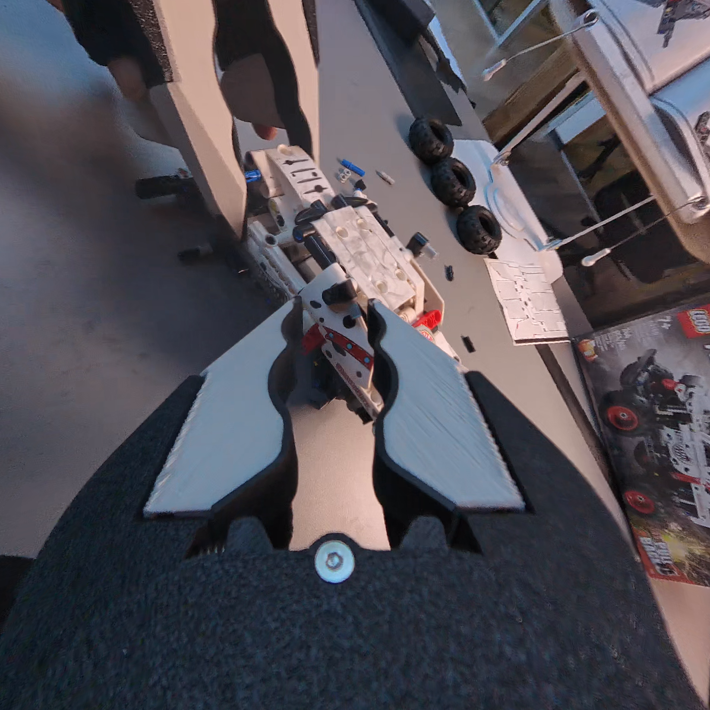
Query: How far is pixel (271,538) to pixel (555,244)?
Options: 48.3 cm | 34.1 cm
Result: 48.3 cm
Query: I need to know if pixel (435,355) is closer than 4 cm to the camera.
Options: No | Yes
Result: No
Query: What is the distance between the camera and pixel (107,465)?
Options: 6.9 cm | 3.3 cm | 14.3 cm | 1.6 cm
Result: 6.9 cm
